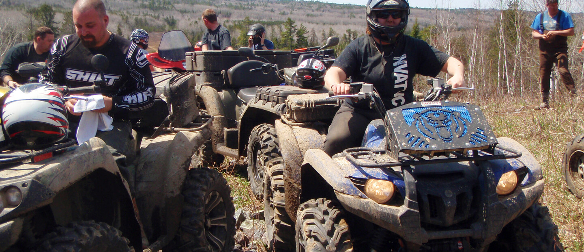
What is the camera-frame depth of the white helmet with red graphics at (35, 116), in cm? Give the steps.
Edges: (1, 116), (66, 116)
True size across the view ≈ 29.7 cm
Size in the image = 66 - 1 = 65 px
Focal length ≈ 450 px
Distance from the camera = focal length · true size / size in the image = 450 · 29.7 / 65 = 205.6 cm
